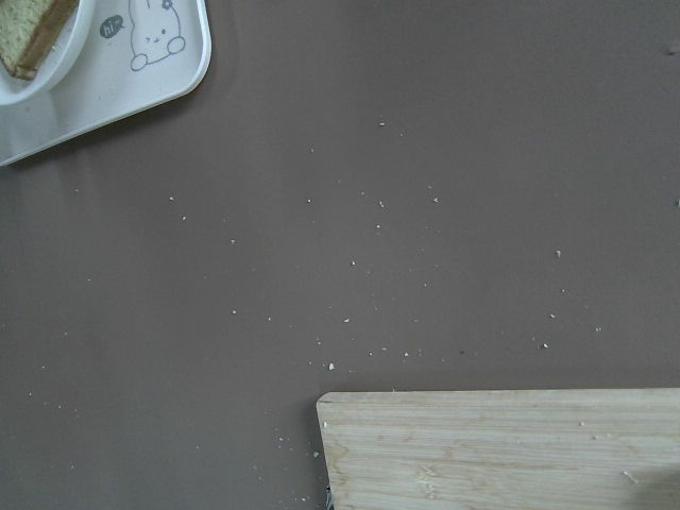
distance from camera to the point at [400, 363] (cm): 33
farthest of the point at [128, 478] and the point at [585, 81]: point at [128, 478]
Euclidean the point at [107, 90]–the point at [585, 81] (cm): 37
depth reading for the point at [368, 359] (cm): 34
